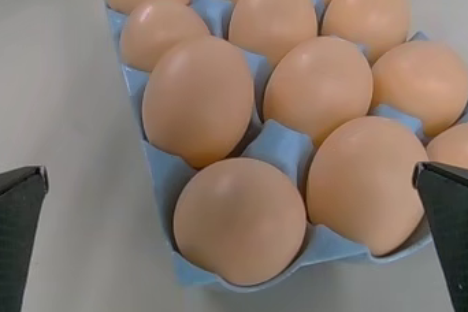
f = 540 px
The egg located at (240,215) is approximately 4.0 centimeters in width.
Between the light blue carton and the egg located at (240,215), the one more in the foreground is the egg.
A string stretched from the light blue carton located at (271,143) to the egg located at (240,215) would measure 4.1 centimeters.
